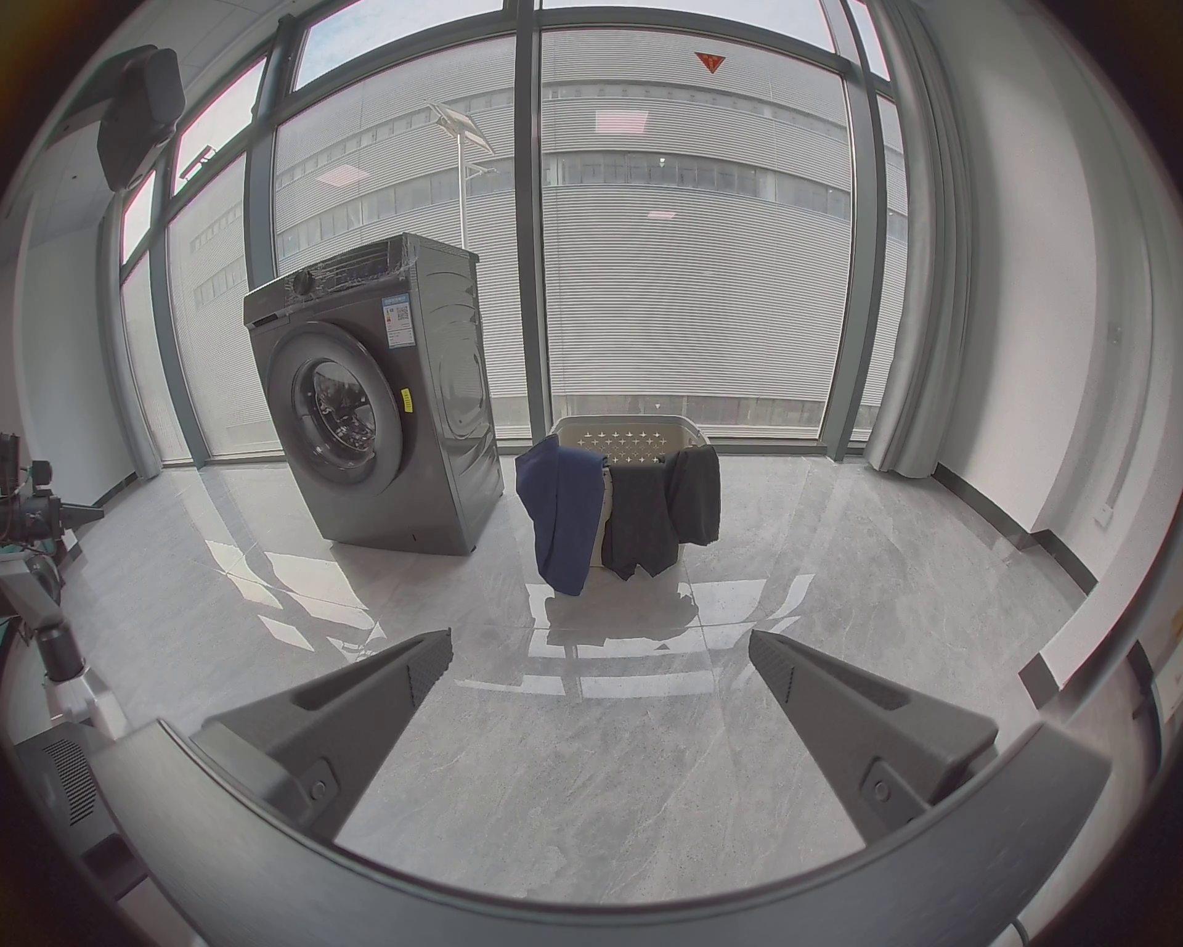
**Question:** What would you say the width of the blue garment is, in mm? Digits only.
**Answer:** 157

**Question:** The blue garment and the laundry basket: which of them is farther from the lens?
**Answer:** laundry basket

